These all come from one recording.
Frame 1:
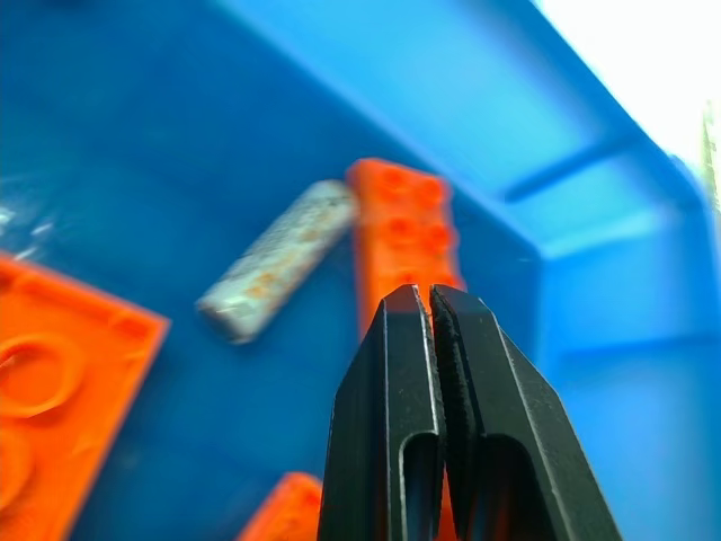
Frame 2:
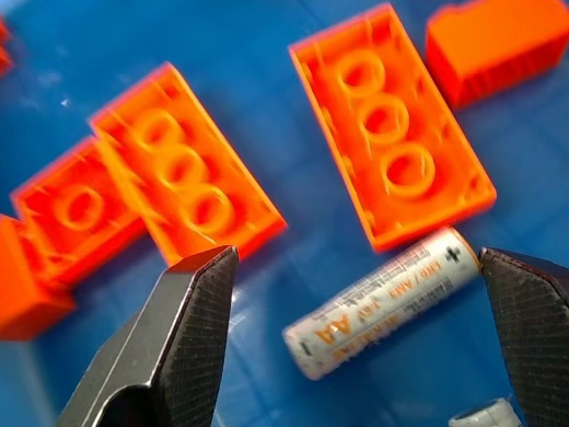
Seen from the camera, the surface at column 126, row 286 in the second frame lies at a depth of 13.1 cm.
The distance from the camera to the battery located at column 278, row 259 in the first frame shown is 11.8 cm.
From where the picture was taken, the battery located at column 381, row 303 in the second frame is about 10.4 cm away.
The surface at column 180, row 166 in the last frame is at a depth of 12.9 cm.
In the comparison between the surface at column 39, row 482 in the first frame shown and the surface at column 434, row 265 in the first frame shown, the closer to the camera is the surface at column 39, row 482 in the first frame shown.
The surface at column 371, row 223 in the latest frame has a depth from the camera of 11.3 cm.
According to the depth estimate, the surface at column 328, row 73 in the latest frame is 13.2 cm from the camera.
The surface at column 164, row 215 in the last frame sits 12.5 cm from the camera.
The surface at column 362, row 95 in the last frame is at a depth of 12.2 cm.
